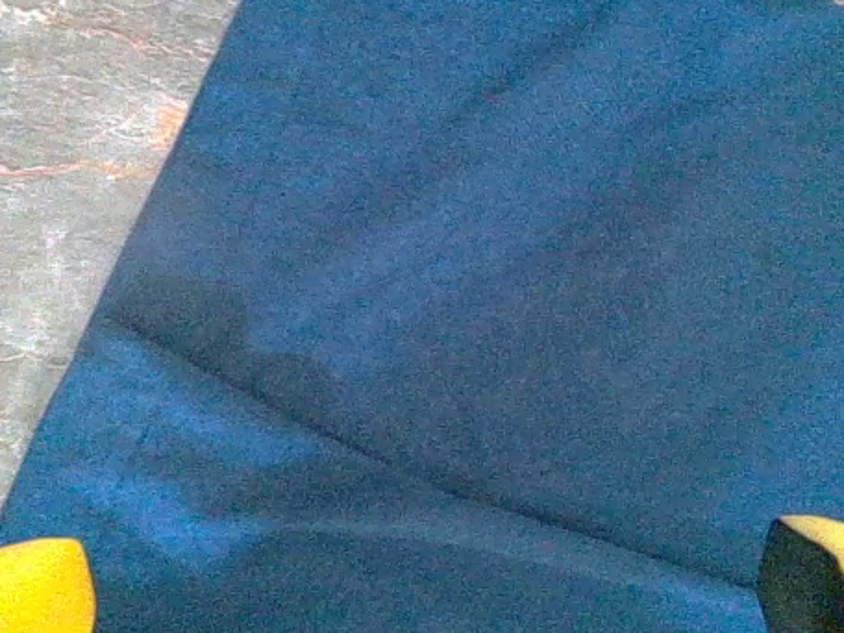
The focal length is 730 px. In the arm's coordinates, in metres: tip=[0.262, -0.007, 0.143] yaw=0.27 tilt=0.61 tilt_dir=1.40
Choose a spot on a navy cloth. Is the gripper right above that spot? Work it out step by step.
Navy cloth: at (563, 256)
Spot straight below the gripper: (302, 439)
Error right in the picture ≈ 0.088 m
Error up in the picture ≈ 0.059 m
Picture right, in the arm's axes = (cos(yaw), sin(yaw)) = (cos(0.27), sin(0.27)) = (0.964, 0.267)
Picture up, in the arm's axes = (-sin(yaw), cos(yaw)) = (-0.267, 0.964)
Move = error right · picture right + error up · picture up = 0.088 · (0.964, 0.267) + 0.059 · (-0.267, 0.964) = (0.069, 0.080) m
Target = tip + move = (0.262, -0.007) + (0.069, 0.080) = (0.331, 0.073) m
Length of the move = √(0.069² + 0.080²) = 0.106 m
Lined up (within 0.02 m)? 0.106 ≥ 0.02, so no
